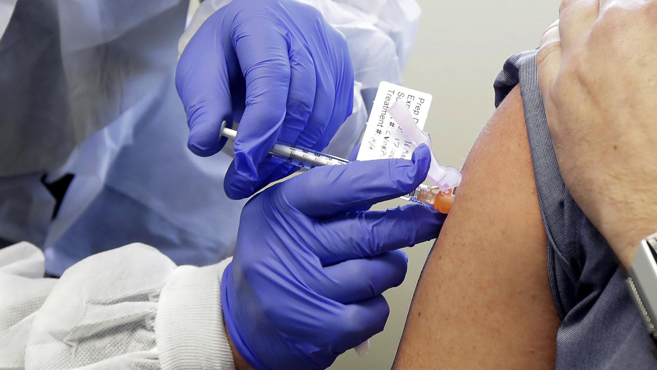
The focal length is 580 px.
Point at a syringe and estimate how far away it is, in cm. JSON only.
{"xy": [329, 160], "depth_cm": 31.8}
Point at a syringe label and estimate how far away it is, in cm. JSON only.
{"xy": [387, 127], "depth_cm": 28.9}
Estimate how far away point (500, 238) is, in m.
0.248
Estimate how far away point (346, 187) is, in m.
0.287
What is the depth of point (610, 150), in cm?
21.2
